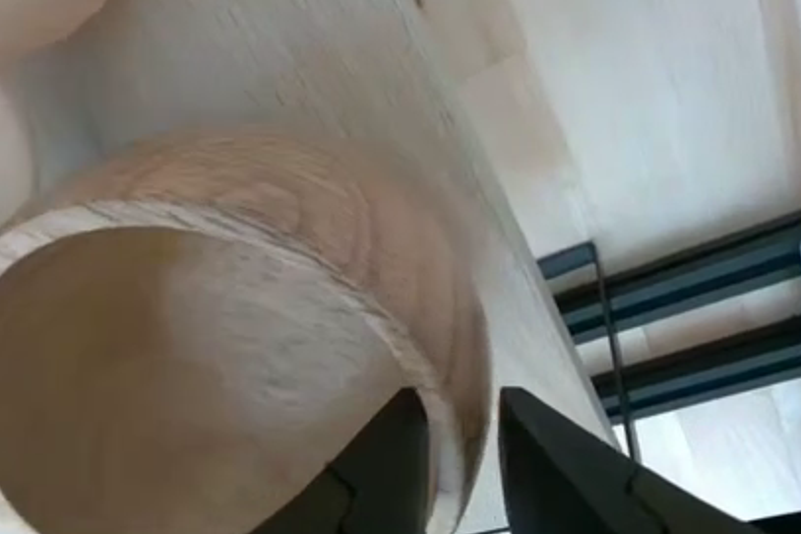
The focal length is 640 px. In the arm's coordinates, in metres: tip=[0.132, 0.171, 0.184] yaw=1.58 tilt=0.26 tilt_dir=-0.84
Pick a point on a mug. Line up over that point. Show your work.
Mug: pixel (168, 402)
Going straight down, the gripper lands at: (465, 419)
Gap right in the image ≈ -0.068 m
Gap up in the image ≈ -0.019 m (measured in the arm's xy plane; from this camera angle, the point appears above the landing spot)
Image right, in the arm's axes = (cos(yaw), sin(yaw)) = (cos(1.58), sin(1.58)) = (-0.009, 1.000)
Image up, in the arm's axes = (-sin(yaw), cos(yaw)) = (-1.000, -0.009)
Move = gap right × image right + gap up × image up = -0.068 × (-0.009, 1.000) + (-0.019) × (-1.000, -0.009) = (0.020, -0.068) m
Goal = tip + move = (0.132, 0.171) + (0.020, -0.068) = (0.152, 0.103) m
Length of the move = √(0.020² + (-0.068)²) = 0.071 m
Lined up to begin with (within 0.02 m)? 0.071 ≥ 0.02, so no
